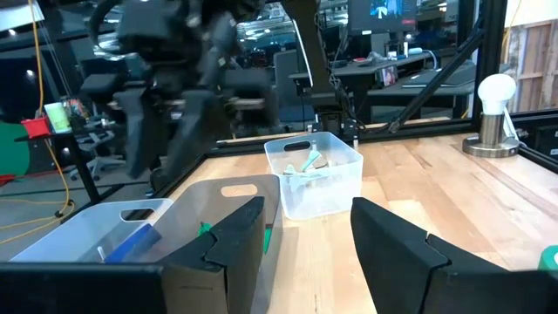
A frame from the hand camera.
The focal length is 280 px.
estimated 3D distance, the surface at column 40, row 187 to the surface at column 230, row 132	173.0 inches
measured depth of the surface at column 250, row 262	3.2 inches
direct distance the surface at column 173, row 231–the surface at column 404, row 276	13.9 inches
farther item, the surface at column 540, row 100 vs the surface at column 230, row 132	The surface at column 540, row 100
